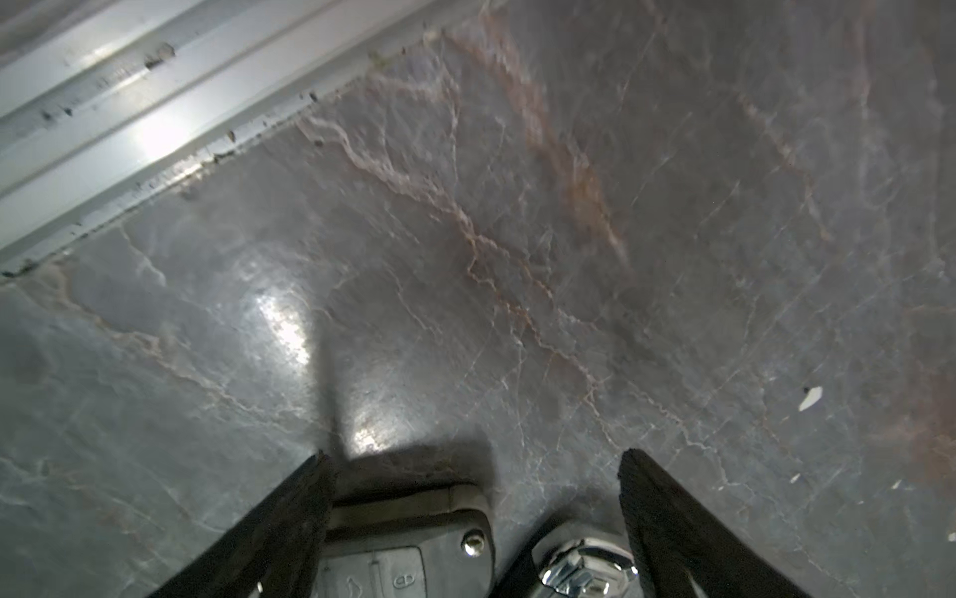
**Question:** Need to align with the black flip key at column 404, row 543: what's my horizontal and vertical correction?
**Answer:** left by 0.020 m; down by 0.012 m

**Question:** Which way should I jog the tool to line it up with the aluminium rail at column 130, row 130, left or right?
**Answer:** left

**Question:** how far left or right do the fingers have to go to be in line with the chrome-tipped key at column 584, row 564
**Answer:** right by 0.035 m

**Question:** What is the forward (approach-axis) distance from the jaw tips to the aluminium rail at column 130, row 130?
**Answer:** 0.018 m

